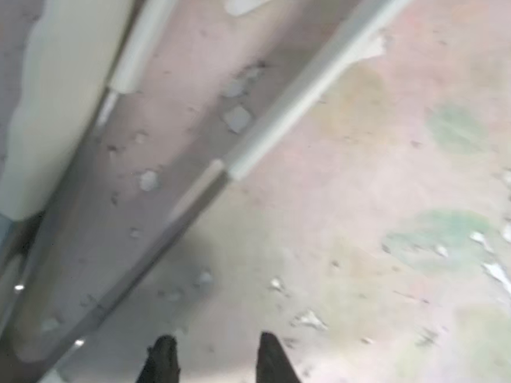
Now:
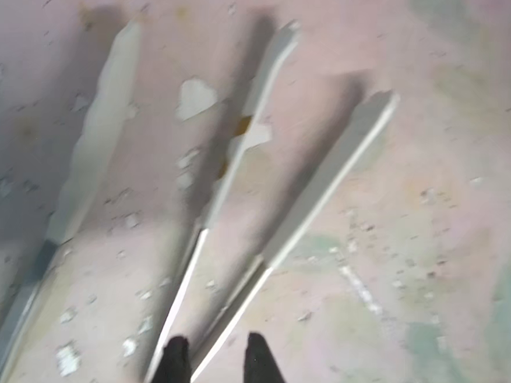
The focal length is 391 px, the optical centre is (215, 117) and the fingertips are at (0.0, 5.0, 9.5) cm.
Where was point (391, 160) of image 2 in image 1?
out of view
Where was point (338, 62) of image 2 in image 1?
out of view
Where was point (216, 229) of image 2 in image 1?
[283, 194]
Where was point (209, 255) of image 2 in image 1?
[273, 239]
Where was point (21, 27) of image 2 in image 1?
out of view
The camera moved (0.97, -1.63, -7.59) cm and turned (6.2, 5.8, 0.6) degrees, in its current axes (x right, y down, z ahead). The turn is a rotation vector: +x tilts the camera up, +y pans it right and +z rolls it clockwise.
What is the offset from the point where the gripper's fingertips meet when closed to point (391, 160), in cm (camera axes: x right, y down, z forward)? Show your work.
Match in image 1: out of view, so can't triangulate
Estimated depth ~ 21.2 cm
Right of the camera = (x - centre x) * depth / focal length = (391 - 215) * 21.2 / 391 = 9.5 cm
Down from the camera = (y - centre y) * depth / focal length = (160 - 117) * 21.2 / 391 = 2.3 cm
Offset = (right, down, depth) - fingertips = (9.5, 2.3, 21.2) - (0.0, 5.0, 9.5) = (9.5, -2.7, 11.7) cm
Would closing now pinch that exact spot? no
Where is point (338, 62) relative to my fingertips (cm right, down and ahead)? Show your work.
Match in image 1: out of view, so can't triangulate
Estimated depth ~ 20.8 cm
Right of the camera ~ 6.6 cm
Down from the camera ~ -2.7 cm
Offset = (right, down, depth) - fingertips = (6.6, -2.7, 20.8) - (0.0, 5.0, 9.5) = (6.6, -7.7, 11.3) cm
Would closing now pinch that exact spot? no
